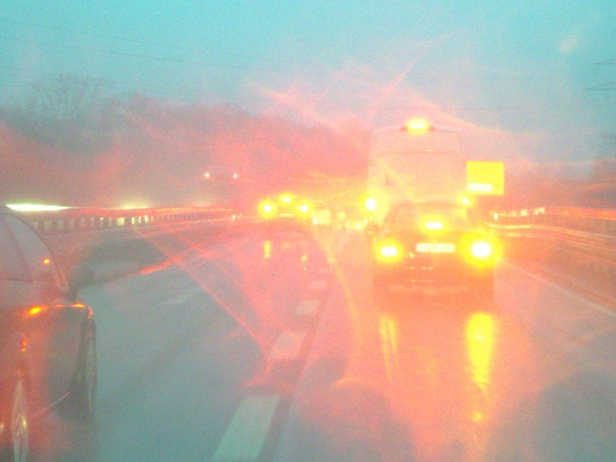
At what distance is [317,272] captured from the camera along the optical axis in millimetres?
24142

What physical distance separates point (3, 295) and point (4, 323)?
185 millimetres

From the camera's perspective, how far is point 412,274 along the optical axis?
24.1 meters

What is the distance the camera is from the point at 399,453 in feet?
34.7

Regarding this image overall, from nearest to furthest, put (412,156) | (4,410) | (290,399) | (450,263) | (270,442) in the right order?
(4,410) < (270,442) < (290,399) < (450,263) < (412,156)

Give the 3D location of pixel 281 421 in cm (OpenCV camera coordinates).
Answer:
(-17, 122, 1178)

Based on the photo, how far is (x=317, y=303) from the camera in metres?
24.3

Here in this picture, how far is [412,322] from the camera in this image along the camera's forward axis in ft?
79.1

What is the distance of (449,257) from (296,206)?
137 ft

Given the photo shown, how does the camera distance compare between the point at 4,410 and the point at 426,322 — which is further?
the point at 426,322

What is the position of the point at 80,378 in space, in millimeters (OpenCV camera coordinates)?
(-1326, 853, 10644)

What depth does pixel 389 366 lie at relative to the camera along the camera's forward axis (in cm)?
2399

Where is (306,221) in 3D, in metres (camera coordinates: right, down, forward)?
(-0.06, -0.35, 65.60)

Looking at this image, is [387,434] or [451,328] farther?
[451,328]

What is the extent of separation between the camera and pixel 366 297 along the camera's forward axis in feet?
79.1

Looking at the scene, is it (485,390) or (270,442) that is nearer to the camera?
(270,442)

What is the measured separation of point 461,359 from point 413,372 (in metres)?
0.67

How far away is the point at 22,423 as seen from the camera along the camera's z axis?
845cm

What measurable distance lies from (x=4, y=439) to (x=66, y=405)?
2817mm

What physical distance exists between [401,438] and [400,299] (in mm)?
12996

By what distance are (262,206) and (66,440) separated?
55.8 m

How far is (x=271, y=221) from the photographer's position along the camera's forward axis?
65.5 meters

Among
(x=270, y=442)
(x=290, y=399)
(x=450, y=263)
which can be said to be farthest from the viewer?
(x=450, y=263)
